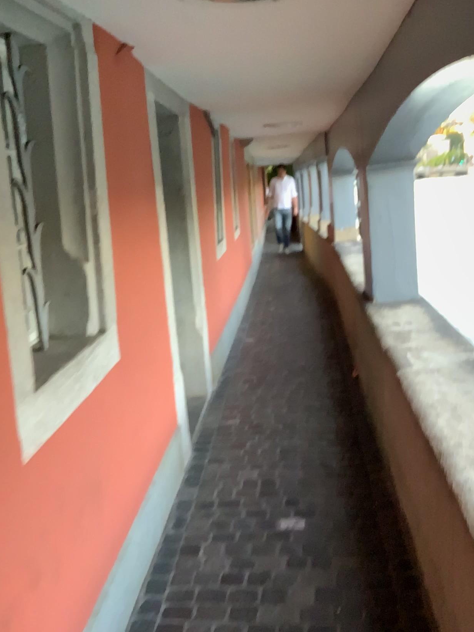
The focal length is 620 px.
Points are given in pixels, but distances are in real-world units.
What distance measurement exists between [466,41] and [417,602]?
67.5 inches

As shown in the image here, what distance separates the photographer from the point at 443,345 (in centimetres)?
288

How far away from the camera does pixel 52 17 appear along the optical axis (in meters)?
1.77

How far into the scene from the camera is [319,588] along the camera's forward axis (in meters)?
2.18

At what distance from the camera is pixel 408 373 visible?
256cm

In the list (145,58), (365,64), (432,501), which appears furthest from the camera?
(365,64)

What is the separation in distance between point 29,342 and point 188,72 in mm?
1880

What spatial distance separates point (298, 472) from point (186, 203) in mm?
1869

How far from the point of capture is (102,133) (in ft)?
7.36

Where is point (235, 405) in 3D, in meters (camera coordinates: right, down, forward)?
(-0.01, 0.60, 4.14)

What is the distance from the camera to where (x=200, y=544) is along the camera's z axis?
8.21ft

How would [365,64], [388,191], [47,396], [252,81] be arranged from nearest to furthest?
[47,396] < [365,64] < [252,81] < [388,191]

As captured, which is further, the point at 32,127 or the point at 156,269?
the point at 156,269

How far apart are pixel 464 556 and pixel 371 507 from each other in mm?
1112

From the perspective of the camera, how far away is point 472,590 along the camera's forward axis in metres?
1.54

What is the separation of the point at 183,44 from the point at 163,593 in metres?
2.02

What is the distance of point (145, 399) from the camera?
256 centimetres

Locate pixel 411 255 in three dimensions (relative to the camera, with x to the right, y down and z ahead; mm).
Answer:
(1121, -390, 3945)

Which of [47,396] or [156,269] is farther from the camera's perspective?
[156,269]

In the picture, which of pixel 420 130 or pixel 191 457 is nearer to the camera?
pixel 420 130

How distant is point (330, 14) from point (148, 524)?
6.41 feet

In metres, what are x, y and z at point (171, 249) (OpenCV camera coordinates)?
(-0.41, -0.42, 3.88)

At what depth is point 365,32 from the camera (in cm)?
230
